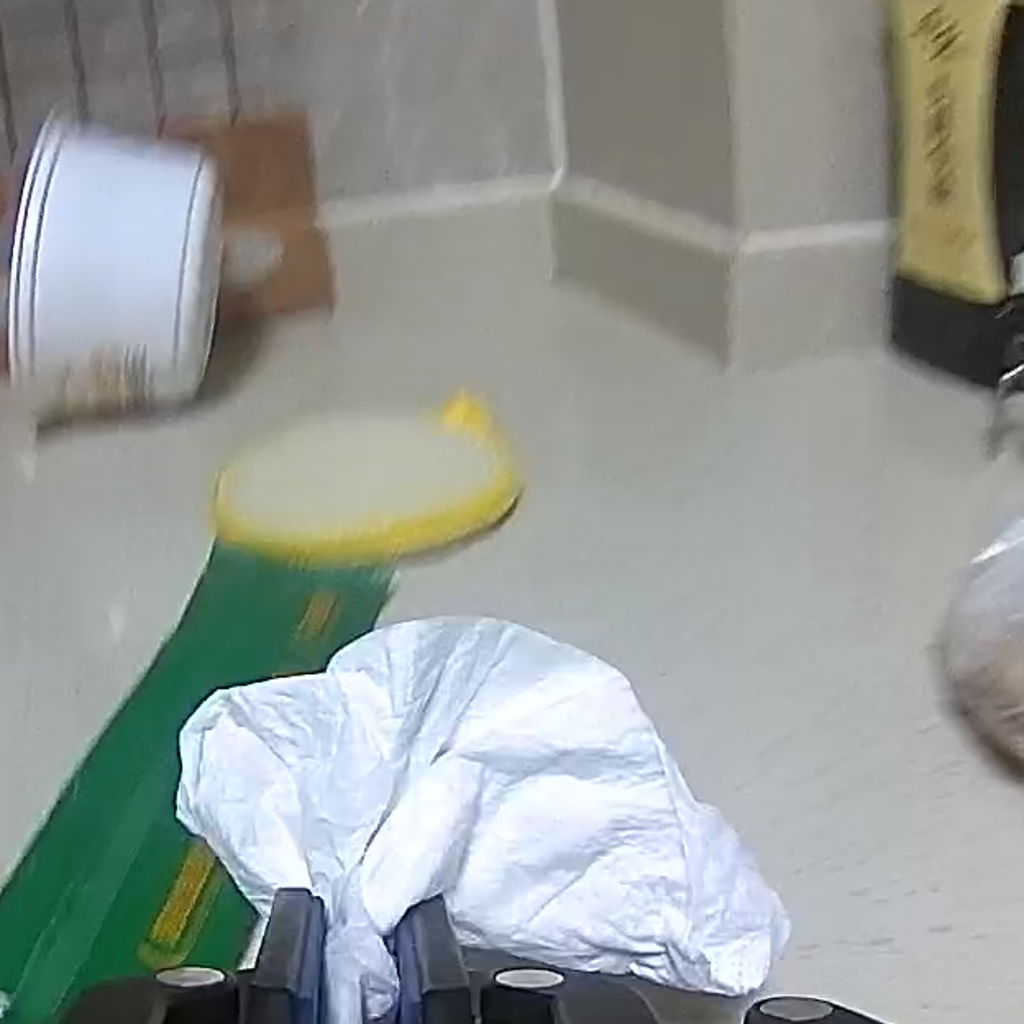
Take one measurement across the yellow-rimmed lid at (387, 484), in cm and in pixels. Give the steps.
True size: about 10.8 cm
Endpoints: (211, 508), (517, 467)
Size in the image = sqrt((517 - 211)^2 + (508 - 467)^2) = 309 px
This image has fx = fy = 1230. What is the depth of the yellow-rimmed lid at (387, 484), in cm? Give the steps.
Distance from the camera = focal length * true size / size in the image = 1230 * 10.8 / 309 = 43.0 cm
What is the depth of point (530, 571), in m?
0.384
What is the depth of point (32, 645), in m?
0.379
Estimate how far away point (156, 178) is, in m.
0.500
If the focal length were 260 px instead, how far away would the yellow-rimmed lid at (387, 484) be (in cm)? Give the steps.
Distance from the camera = focal length * true size / size in the image = 260 * 10.8 / 309 = 9.1 cm
